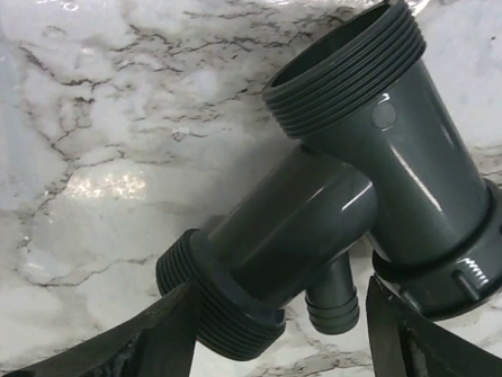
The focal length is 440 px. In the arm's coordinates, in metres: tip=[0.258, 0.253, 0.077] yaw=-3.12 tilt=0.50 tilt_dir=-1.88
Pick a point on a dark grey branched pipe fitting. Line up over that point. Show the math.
Dark grey branched pipe fitting: pixel (383, 170)
Where the gripper would land: (280, 288)
Gap right in the picture ≈ 0.033 m
Gap up in the picture ≈ 0.040 m
Picture right, in the arm's axes = (cos(yaw), sin(yaw)) = (cos(-3.12), sin(-3.12)) = (-1.000, -0.022)
Picture up, in the arm's axes = (-sin(yaw), cos(yaw)) = (0.022, -1.000)
Move = gap right × picture right + gap up × picture up = 0.033 × (-1.000, -0.022) + 0.040 × (0.022, -1.000) = (-0.032, -0.041) m
New position = tip + move = (0.258, 0.253) + (-0.032, -0.041) = (0.226, 0.212) m
Length of the move = √((-0.032)² + (-0.041)²) = 0.052 m
Already lined up (within 0.02 m)? 0.052 ≥ 0.02, so no
